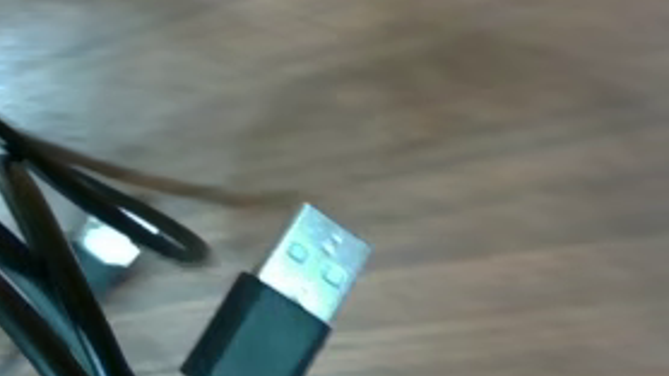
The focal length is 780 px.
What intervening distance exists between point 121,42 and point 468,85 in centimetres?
7.7

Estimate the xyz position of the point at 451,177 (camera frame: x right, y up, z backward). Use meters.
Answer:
(0.023, 0.002, -0.169)

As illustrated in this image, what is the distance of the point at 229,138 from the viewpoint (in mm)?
176

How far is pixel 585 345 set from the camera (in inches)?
6.69

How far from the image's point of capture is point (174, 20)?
0.173m

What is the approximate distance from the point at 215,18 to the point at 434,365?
90 mm

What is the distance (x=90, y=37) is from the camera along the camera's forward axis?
0.583 feet

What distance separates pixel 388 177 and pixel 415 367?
0.043 m

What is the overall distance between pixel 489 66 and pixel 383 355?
0.066 m

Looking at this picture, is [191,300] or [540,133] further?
[191,300]

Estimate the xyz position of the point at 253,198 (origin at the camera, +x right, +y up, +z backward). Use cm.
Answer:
(-1.9, -0.2, -17.7)

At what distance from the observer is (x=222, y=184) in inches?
7.01

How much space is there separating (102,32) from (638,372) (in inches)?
5.32

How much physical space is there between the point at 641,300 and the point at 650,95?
0.130ft

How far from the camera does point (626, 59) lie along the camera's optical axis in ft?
0.523

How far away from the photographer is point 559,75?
162 millimetres

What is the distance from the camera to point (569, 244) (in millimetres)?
167

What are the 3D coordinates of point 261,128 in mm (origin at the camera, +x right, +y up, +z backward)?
(-17, 13, -174)

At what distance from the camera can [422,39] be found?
0.541 feet

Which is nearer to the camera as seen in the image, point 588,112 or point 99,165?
point 588,112
